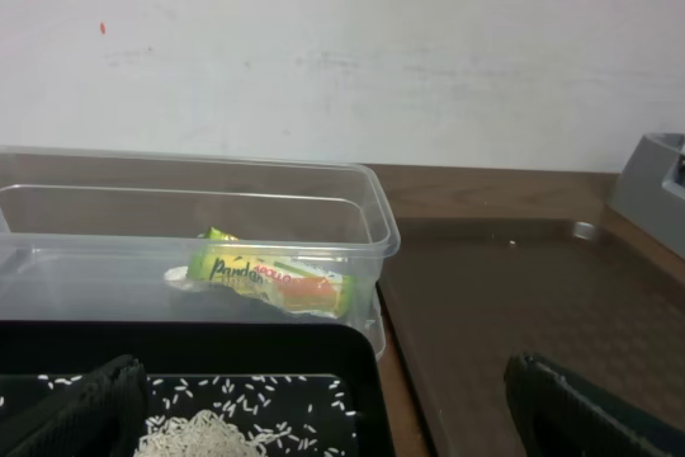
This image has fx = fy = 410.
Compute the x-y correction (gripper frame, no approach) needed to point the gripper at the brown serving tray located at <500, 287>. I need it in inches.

Right: 6.5 in; down: 5.8 in

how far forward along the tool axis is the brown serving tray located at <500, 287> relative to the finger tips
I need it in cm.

About 25.3 cm

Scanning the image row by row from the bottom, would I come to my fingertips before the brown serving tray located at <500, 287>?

Yes

